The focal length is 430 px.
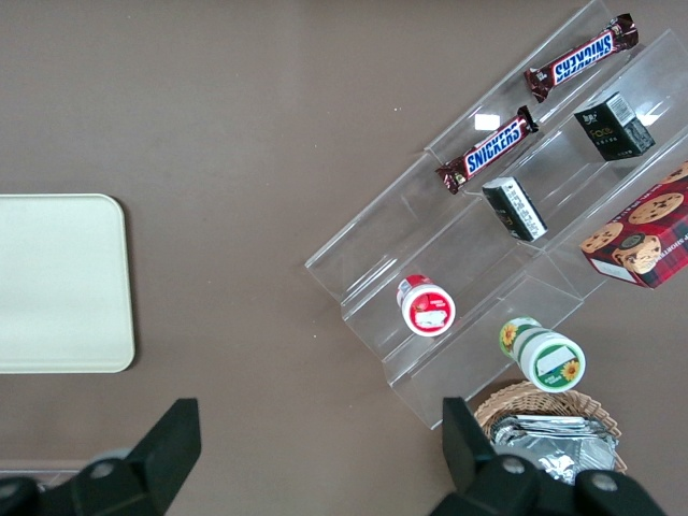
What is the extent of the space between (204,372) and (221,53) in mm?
443

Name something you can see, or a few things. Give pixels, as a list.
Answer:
- tray [60,282]

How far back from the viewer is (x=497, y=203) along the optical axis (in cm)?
45.1

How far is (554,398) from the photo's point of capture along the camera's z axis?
0.59m

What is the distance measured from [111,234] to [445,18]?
53.4 cm

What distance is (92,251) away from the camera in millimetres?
599

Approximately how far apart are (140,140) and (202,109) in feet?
0.31

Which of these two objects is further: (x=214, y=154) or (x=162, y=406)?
(x=162, y=406)

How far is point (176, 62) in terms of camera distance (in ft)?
1.85

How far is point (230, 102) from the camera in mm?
569

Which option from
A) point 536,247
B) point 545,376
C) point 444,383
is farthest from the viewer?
point 444,383

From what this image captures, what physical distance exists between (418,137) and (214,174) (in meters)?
0.28

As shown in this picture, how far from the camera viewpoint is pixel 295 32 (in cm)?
55.7

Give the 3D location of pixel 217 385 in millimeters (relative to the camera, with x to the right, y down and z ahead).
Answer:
(-195, 192, 629)

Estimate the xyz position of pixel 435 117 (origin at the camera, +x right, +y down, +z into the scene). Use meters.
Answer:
(0.114, -0.184, 0.572)

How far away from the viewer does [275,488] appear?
0.65 meters

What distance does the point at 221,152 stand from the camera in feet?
1.90

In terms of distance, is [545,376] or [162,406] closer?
[545,376]
